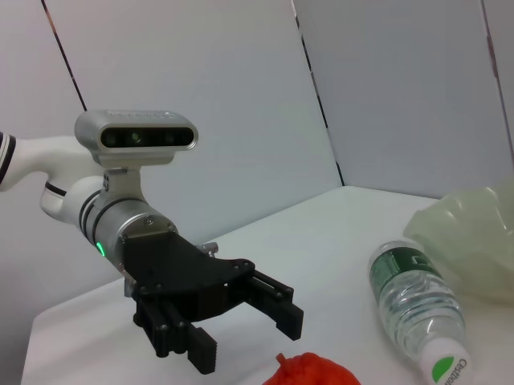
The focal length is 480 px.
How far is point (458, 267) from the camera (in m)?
0.419
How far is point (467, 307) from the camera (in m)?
0.430
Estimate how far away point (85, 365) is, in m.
0.547
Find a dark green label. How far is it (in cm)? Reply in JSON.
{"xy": [401, 263], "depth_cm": 41.0}
